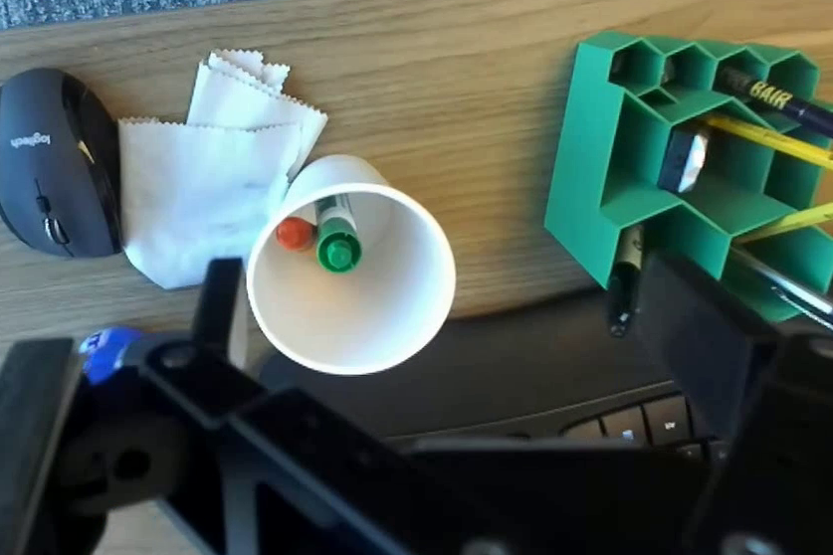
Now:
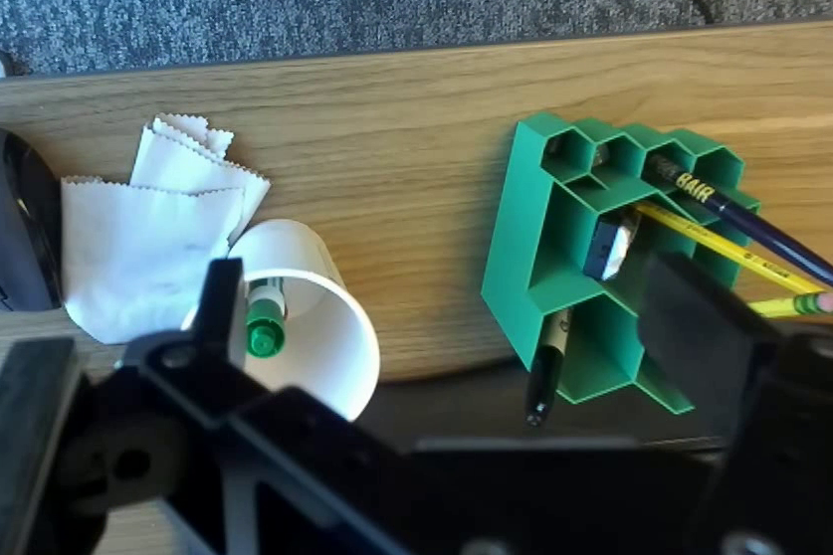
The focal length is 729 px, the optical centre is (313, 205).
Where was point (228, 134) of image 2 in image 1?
[284, 68]
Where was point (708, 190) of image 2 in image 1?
[785, 96]
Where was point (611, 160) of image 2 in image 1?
[677, 77]
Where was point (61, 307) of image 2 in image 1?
[121, 253]
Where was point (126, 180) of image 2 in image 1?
[183, 119]
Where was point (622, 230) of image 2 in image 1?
[698, 138]
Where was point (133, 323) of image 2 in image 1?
[194, 266]
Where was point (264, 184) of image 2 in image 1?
[321, 118]
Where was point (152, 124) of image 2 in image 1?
[208, 60]
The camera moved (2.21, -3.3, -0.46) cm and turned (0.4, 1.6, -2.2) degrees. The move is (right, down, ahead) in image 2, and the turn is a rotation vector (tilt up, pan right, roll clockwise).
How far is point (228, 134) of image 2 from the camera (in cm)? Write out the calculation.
Match in image 1: (284, 68)
Lens distortion: small
Without the rotation = (284, 68) rotated by (-0.4, -1.6, 2.2) degrees = (269, 72)
Disparity in y = 72 − 134 = -62 px
Pixels from centre = 72 − 205 = -133 px
Depth = (focal length × move down − pixels from centre × move ahead) / disparity = (729 × (-3.3) − (-133) × (-0.46)) / (-62) = (-2405.7 − 61.18) / (-62) = -2466.88 / (-62) = 39.8 cm
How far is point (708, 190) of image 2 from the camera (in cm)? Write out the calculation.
Match in image 1: (785, 96)
Lens distortion: small
Without the rotation = (785, 96) rotated by (-0.4, -1.6, 2.2) degrees = (760, 121)
Disparity in y = 121 − 190 = -69 px
Pixels from centre = 121 − 205 = -84 px
Depth = (focal length × move down − pixels from centre × move ahead) / disparity = (729 × (-3.3) − (-84) × (-0.46)) / (-69) = (-2405.7 − 38.64) / (-69) = -2444.34 / (-69) = 35.4 cm
